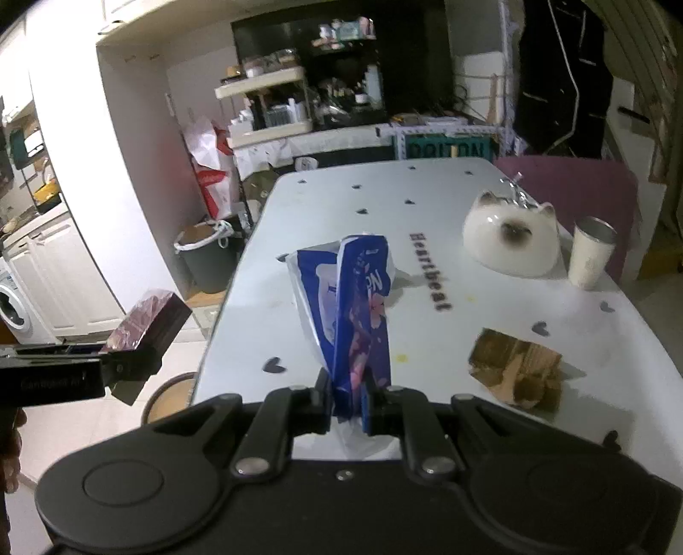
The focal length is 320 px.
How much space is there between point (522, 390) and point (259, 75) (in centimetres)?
113.7

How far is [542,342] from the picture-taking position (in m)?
0.358

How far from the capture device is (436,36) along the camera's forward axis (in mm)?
1006

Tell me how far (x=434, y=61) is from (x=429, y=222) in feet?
3.384

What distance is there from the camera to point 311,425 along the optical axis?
0.092 metres

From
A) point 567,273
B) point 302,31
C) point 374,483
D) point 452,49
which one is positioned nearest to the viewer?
point 374,483

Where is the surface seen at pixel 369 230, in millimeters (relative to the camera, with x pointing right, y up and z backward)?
(41, 129, -619)

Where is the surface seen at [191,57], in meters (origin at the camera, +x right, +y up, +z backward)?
(-0.725, 1.100, -1.022)

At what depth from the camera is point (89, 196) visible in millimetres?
943

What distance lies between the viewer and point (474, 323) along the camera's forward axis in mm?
401

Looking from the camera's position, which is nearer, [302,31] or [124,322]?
[124,322]

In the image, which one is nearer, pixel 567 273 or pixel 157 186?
pixel 567 273

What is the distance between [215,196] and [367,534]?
142.6cm

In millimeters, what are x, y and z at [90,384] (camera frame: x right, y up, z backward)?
(-123, -42, -110)

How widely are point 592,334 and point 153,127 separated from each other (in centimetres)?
158.6

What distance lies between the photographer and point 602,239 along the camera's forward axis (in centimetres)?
36.9

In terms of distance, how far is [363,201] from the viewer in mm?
730

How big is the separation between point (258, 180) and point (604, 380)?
3.844 feet

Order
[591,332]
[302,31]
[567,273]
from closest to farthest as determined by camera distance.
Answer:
[591,332]
[567,273]
[302,31]

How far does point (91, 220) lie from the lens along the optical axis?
1012mm

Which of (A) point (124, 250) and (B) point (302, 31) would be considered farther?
(A) point (124, 250)

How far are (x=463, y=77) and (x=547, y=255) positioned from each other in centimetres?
108.1

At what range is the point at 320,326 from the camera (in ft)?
0.426
